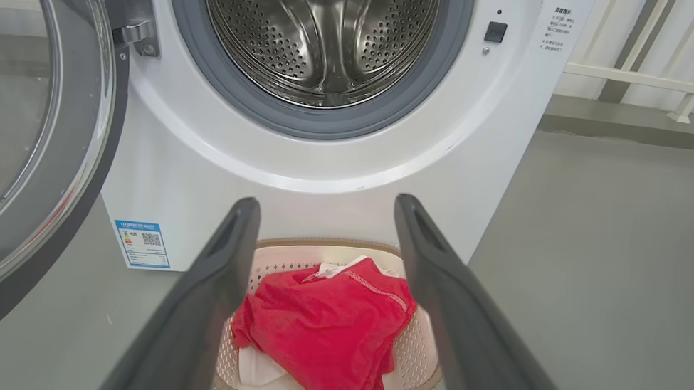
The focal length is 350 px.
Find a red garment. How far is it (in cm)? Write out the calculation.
Location: (327, 324)
Edges: (294, 377), (367, 258)
Span in pixels = √((367 - 294)² + (377 - 258)²) = 140 px
Physical span ≈ 16.5 cm
Distance from the camera = focal length · physical span / span in pixels = 350 · 16.5 / 140 = 41.2 cm
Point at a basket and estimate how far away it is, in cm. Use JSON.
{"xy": [282, 255], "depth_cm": 50.6}
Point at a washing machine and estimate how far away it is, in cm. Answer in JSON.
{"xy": [181, 54], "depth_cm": 38.3}
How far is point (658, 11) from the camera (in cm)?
119.1
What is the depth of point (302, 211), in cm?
49.6
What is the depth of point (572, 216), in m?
0.83
